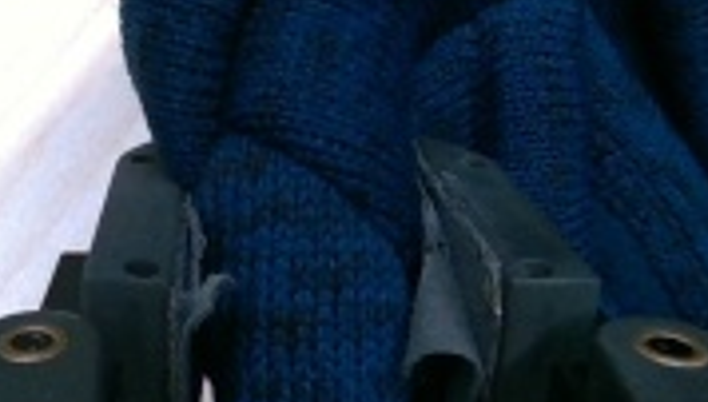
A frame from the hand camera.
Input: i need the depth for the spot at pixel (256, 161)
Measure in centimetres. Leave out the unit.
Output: 8.7
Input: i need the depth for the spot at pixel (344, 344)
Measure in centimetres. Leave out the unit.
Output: 8.3
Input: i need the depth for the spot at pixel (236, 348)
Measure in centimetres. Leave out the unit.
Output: 8.3
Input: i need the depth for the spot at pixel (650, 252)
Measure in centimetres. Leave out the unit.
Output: 10.6
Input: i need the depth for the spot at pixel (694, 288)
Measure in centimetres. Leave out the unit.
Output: 10.7
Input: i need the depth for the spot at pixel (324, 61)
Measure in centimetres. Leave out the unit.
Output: 8.8
